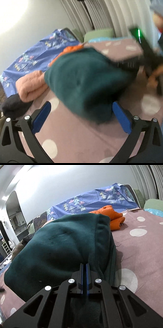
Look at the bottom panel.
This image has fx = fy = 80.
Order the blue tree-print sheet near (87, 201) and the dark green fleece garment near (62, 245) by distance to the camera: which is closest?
the dark green fleece garment
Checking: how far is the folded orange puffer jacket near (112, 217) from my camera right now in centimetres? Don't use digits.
thirty-one centimetres
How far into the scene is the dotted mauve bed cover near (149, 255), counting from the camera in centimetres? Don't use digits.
fourteen centimetres
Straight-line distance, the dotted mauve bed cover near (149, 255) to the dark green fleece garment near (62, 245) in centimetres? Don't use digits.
twenty-one centimetres
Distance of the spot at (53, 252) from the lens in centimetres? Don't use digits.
thirteen centimetres
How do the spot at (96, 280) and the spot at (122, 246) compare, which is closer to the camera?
the spot at (96, 280)
